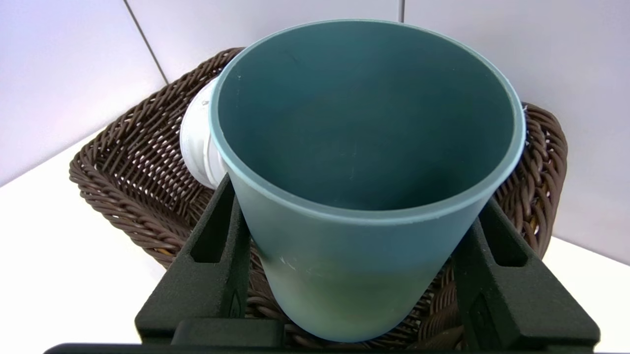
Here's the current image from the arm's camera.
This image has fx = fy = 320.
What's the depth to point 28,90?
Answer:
Depth: 37.9 cm.
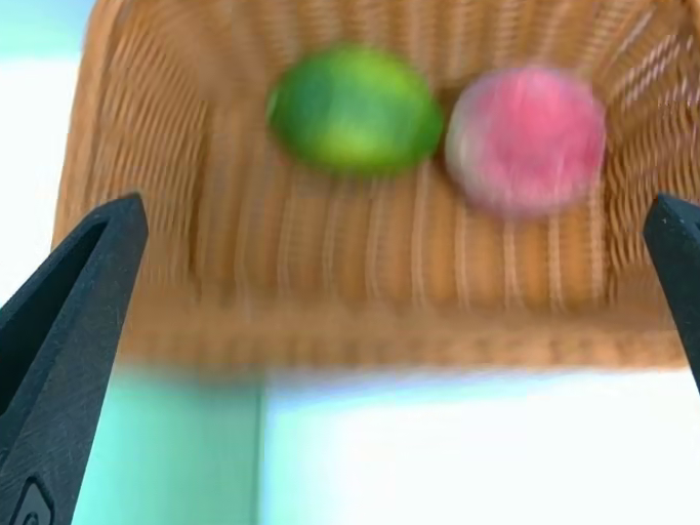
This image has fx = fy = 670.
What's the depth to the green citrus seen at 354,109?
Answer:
Depth: 30.9 cm.
